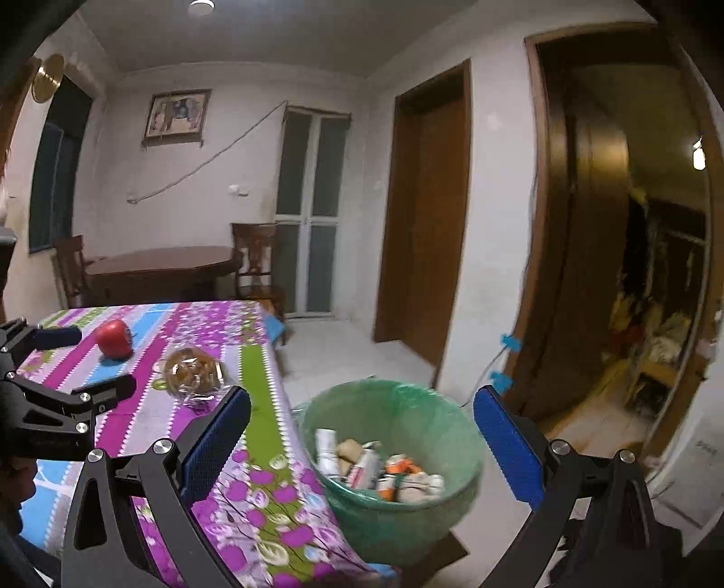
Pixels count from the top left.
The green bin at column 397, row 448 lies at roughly 1.4 feet from the camera.
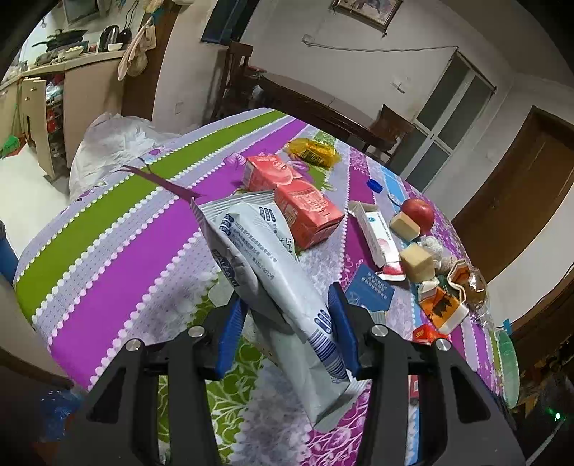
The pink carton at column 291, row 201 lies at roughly 0.8 feet from the camera.
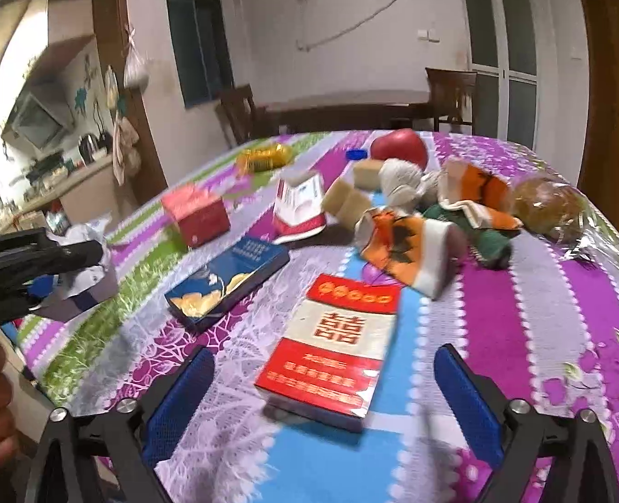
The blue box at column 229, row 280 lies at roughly 0.7 feet from the camera.
